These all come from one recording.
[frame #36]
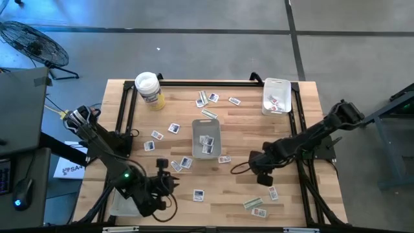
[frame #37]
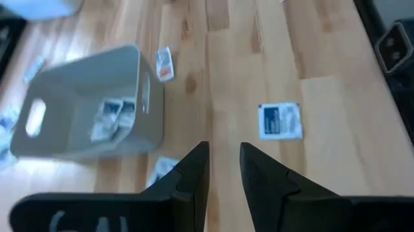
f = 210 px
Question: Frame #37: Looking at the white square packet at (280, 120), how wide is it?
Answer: The white square packet at (280, 120) has a width of 53 millimetres.

